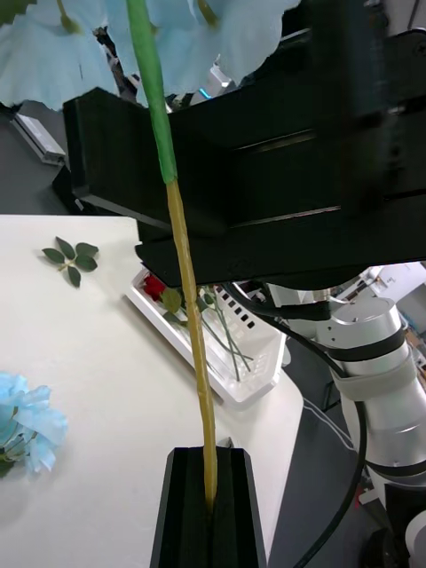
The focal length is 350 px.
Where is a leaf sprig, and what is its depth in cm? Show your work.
Position in the image: (83, 255)
Edge pixels: (56, 237), (89, 271)
Size in pixels = √((89 − 56)² + (271 − 237)²) = 47 px
True size ≈ 9.2 cm
Depth = focal length × true size ÷ size in pixels = 350 × 9.2 ÷ 47 = 68.5 cm
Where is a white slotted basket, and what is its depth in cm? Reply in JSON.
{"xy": [264, 350], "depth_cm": 87.4}
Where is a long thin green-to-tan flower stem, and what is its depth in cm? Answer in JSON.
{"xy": [210, 480], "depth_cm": 9.1}
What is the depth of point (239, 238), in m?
0.12
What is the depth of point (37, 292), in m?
0.56
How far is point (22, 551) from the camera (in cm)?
33.1
